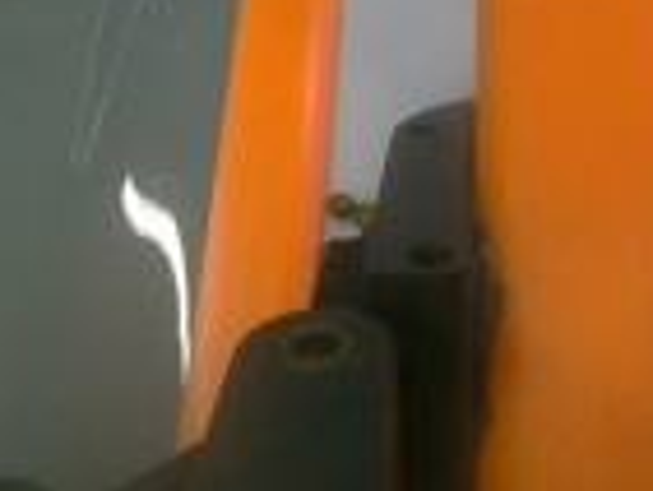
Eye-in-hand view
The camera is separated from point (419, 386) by 3.2 inches.
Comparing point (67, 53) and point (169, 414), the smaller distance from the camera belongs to point (169, 414).
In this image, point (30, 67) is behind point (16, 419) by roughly 1.0 inches.
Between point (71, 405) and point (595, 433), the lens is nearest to point (595, 433).
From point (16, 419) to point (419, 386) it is 3.8 inches.
